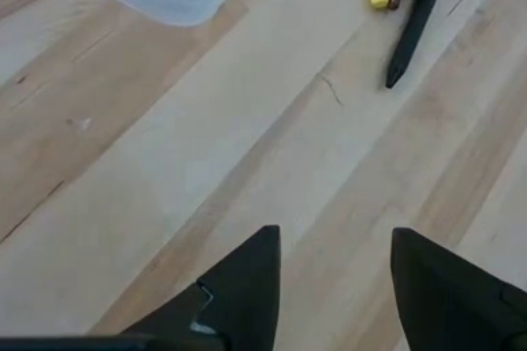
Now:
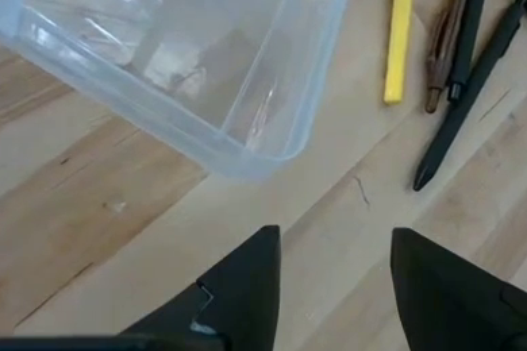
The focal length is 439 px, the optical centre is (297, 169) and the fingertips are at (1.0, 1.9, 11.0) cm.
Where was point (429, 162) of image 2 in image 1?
[399, 59]
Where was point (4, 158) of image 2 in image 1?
out of view
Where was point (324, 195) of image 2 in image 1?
[295, 99]
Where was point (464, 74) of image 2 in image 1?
out of view
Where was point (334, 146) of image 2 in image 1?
[299, 49]
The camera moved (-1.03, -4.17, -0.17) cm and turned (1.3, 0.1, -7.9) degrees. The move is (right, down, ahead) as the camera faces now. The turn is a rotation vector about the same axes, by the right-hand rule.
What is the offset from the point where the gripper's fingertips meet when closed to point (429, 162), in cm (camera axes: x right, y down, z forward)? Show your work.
Match in image 1: (399, 59)
Lens distortion: small
With the camera's turn undone = (399, 59) rotated by (-1.3, -0.1, 7.9) degrees = (411, 84)
Parallax in y = 84 - 162 = -78 px
Pixels from centre = 84 - 169 = -85 px
Depth = (focal length × move down - pixels from centre × move ahead) / parallax = (439 × (-4.17) - (-85) × (-0.17)) / (-78) = (-1830.63 - 14.45) / (-78) = -1845.08 / (-78) = 23.7 cm
Right of the camera = (x - centre x) × depth / focal length = (429 - 297) × 23.7 / 439 = 7.1 cm
Down from the camera = (y - centre y) × depth / focal length = (162 - 169) × 23.7 / 439 = -0.4 cm
From the fingertips = (right, down, depth) - fingertips = (7.1, -0.4, 23.7) - (1.0, 1.9, 11.0) = (6.1, -2.3, 12.7) cm
If I closed now, would that point be between the fingertips? no
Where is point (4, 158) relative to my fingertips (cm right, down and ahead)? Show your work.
Match in image 1: out of view, so can't triangulate
Estimated depth ≈ 16.2 cm
Right of the camera = (x - centre x) × depth / focal length = (4 - 297) × 16.2 / 439 = -10.8 cm
Down from the camera = (y - centre y) × depth / focal length = (158 - 169) × 16.2 / 439 = -0.4 cm
From the fingertips = (right, down, depth) - fingertips = (-10.8, -0.4, 16.2) - (1.0, 1.9, 11.0) = (-11.8, -2.3, 5.2) cm
If I closed now, would that point be between the fingertips? no
